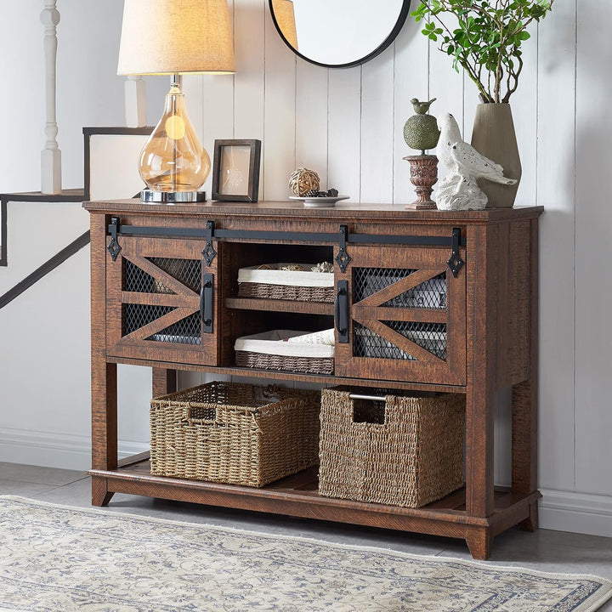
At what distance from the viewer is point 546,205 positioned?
528cm

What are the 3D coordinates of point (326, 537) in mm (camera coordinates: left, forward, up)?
(-58, 5192, -649)

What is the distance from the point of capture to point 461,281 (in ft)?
15.5

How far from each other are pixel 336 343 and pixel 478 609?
1.09 metres

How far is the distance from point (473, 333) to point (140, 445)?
204 cm

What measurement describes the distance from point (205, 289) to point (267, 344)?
0.24 m

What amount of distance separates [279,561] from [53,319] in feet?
7.10

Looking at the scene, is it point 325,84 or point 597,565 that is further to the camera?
point 325,84

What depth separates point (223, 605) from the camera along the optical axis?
423cm

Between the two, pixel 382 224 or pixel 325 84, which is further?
pixel 325 84

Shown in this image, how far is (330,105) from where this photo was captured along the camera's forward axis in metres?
5.79

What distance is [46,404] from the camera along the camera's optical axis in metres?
6.74

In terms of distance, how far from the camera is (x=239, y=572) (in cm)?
460

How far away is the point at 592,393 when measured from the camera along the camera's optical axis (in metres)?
5.25

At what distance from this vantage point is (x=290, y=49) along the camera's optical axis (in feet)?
19.1

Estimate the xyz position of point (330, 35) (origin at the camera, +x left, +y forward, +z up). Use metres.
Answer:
(-0.07, 5.69, 0.83)

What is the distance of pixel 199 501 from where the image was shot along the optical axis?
548 cm

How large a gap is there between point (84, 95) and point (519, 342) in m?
3.36

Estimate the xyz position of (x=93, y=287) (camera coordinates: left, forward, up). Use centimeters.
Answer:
(65, 562, 6)

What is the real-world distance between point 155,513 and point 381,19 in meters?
1.64
